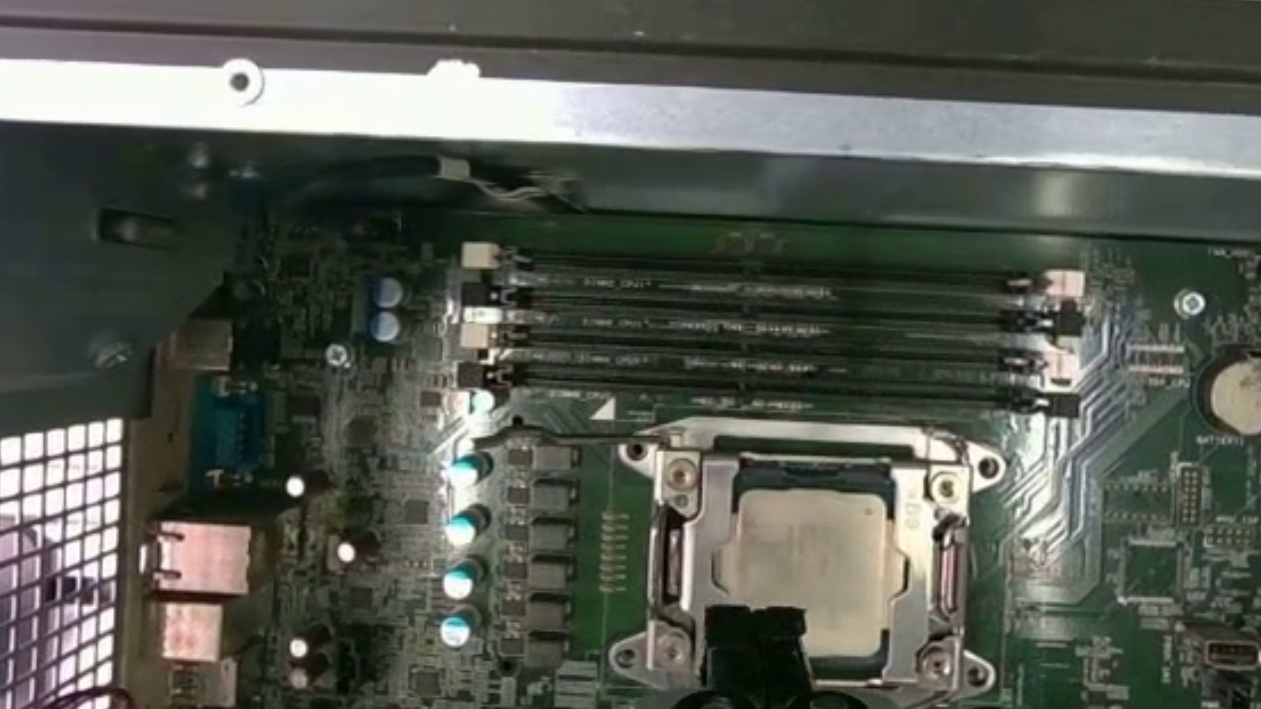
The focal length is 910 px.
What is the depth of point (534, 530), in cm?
23.6
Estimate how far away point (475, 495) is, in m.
0.242
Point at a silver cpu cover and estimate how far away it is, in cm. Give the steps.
Pixel: (838, 520)
Edges: (650, 555), (965, 569)
Apparent span = √((965 - 650)² + (569 - 555)²) = 315 px
Real span ≈ 8.2 cm
Distance from the camera = focal length · real span / apparent span = 910 · 8.2 / 315 = 23.7 cm
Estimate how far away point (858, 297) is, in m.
0.241
